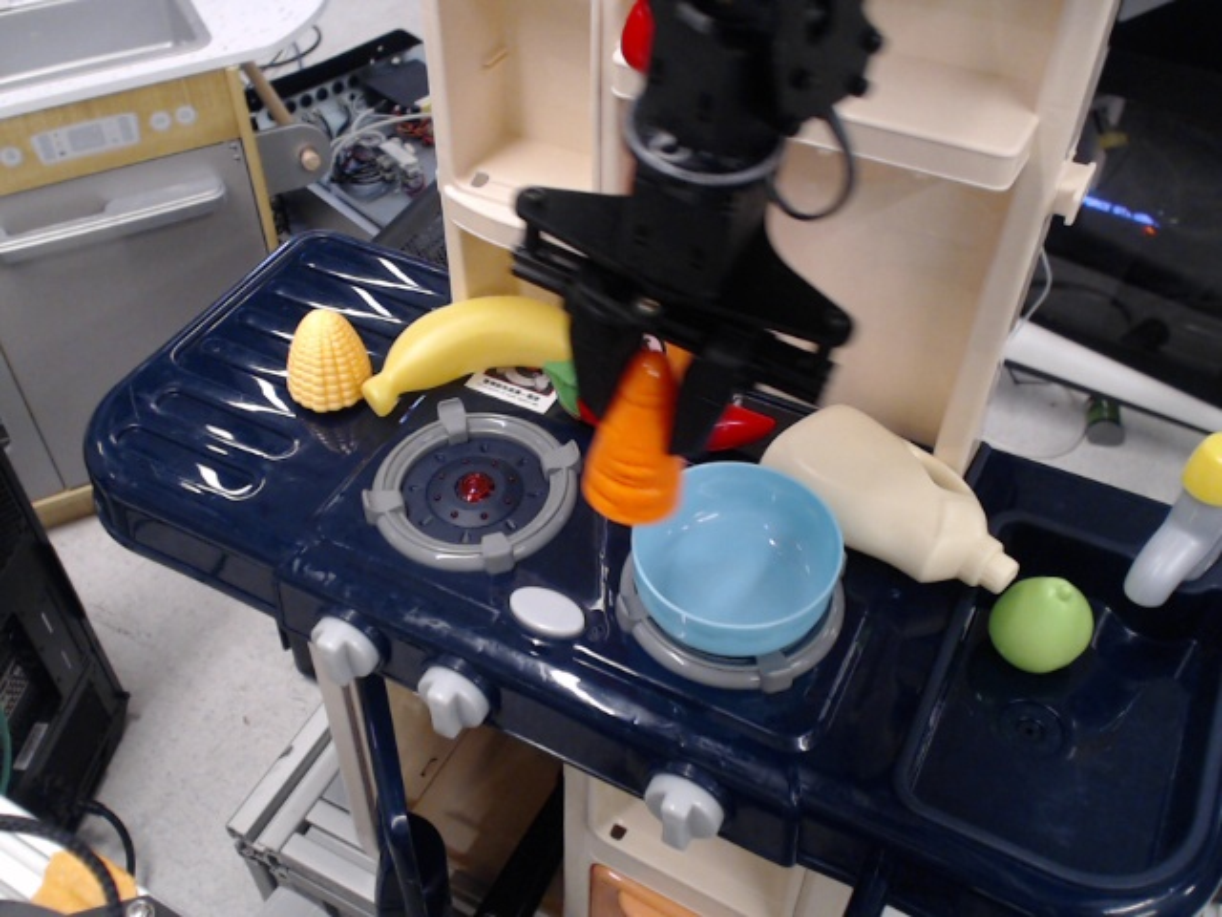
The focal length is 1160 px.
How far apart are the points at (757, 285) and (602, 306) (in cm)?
4.5
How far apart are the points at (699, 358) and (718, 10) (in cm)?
9.9
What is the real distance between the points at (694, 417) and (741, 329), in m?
0.034
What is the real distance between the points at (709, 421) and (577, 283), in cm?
5.6
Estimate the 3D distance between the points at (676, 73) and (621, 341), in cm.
10.2
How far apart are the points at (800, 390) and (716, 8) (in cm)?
11.3
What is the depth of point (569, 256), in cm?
34.5
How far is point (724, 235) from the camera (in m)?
0.296
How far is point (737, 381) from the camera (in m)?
0.326
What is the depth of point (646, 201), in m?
0.298
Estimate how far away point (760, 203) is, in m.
0.319
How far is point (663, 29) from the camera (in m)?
0.266
